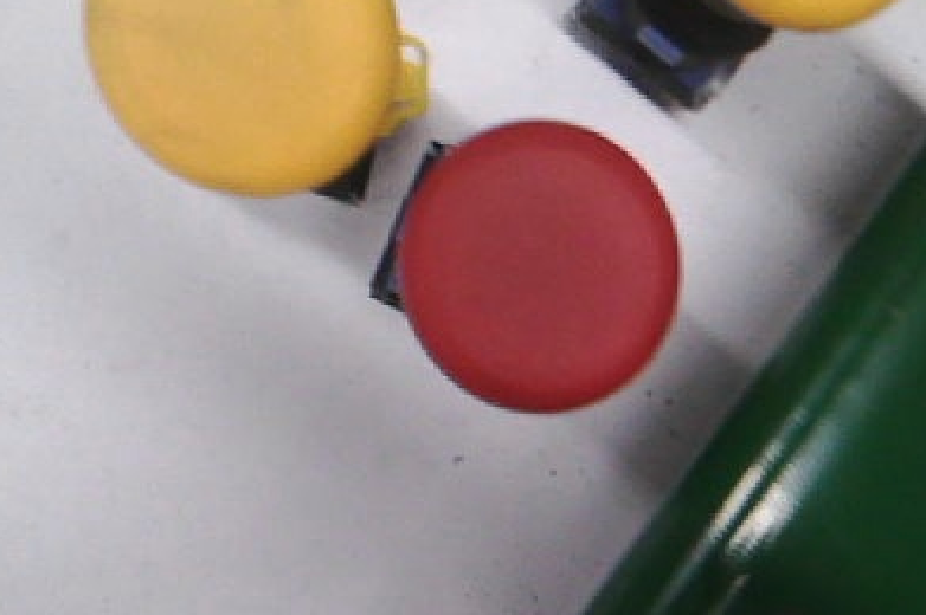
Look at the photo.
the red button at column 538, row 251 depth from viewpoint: 152 millimetres.
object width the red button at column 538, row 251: 37 millimetres.
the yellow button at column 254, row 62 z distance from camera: 144 millimetres.
